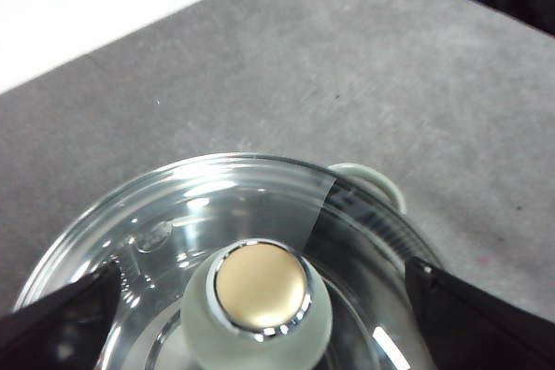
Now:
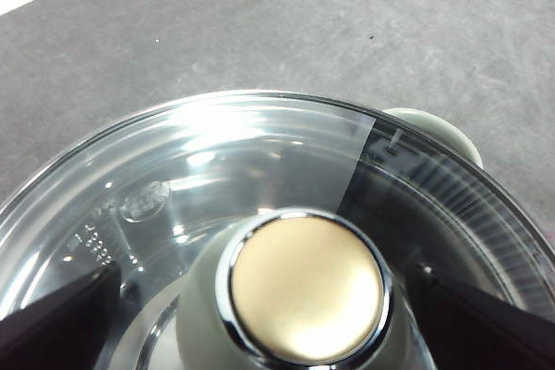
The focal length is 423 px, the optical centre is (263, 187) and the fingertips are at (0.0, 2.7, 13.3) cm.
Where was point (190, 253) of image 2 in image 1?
[188, 275]
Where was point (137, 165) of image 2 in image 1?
[151, 208]
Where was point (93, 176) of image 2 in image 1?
[121, 216]
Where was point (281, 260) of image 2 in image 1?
[246, 270]
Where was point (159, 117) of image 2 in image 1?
[166, 174]
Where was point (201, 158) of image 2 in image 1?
[197, 203]
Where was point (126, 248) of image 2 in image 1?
[138, 272]
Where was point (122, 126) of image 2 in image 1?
[141, 181]
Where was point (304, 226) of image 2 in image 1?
[261, 250]
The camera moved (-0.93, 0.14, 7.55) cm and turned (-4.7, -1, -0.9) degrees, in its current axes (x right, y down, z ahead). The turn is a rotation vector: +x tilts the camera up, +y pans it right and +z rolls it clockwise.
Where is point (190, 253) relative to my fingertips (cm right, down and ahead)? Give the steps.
Match in image 1: (188, 275)
Lens distortion: small
With the camera's turn undone = (188, 275) rotated by (4.7, 1, 0.9) degrees = (195, 238)
Shift in y = 238 − 253 = -15 px
Pixels from centre = 238 − 187 = 51 px
Depth = (focal length × move down − pixels from centre × move ahead) ÷ shift = (423 × 0.14 − 51 × 7.55) ÷ (-15) = (59.22 − 385.05) ÷ (-15) = -325.83 ÷ (-15) = 21.7 cm
Right of the camera = (x − centre x) × depth ÷ focal length = (190 − 263) × 21.7 ÷ 423 = -3.7 cm
Down from the camera = (y − centre y) × depth ÷ focal length = (253 − 187) × 21.7 ÷ 423 = 3.4 cm
From the fingertips = (right, down, depth) − fingertips = (-3.7, 3.4, 21.7) − (0.0, 2.7, 13.3) = (-3.7, 0.7, 8.4) cm
Between the fingers? no
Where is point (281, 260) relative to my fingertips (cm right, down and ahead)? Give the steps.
Match in image 1: (246, 270)
Lens distortion: small
With the camera's turn undone = (246, 270) rotated by (4.7, 1, 0.9) degrees = (253, 234)
Shift in x = 253 − 281 = -28 px
Pixels from centre = 253 − 263 = -10 px
Depth = (focal length × move right − pixels from centre × move ahead) ÷ shift = (423 × (-0.93) − (-10) × 7.55) ÷ (-28) = (-393.39 − (-75.5)) ÷ (-28) = -317.89 ÷ (-28) = 11.4 cm
Right of the camera = (x − centre x) × depth ÷ focal length = (281 − 263) × 11.4 ÷ 423 = 0.5 cm
Down from the camera = (y − centre y) × depth ÷ focal length = (260 − 187) × 11.4 ÷ 423 = 2.0 cm
From the fingertips = (right, down, depth) − fingertips = (0.5, 2.0, 11.4) − (0.0, 2.7, 13.3) = (0.5, -0.7, -1.9) cm
Between the fingers? maybe
